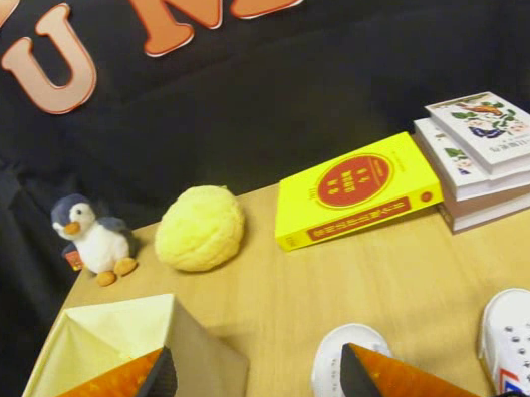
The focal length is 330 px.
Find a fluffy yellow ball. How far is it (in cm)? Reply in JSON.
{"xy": [200, 228], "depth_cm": 51.0}
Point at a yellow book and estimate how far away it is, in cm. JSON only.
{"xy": [355, 190], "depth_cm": 48.7}
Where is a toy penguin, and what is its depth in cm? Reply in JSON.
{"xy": [92, 238], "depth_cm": 64.4}
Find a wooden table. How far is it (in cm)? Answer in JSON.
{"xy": [404, 286], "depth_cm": 38.0}
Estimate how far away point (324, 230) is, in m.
0.49
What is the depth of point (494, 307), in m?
0.26
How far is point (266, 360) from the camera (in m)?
0.37
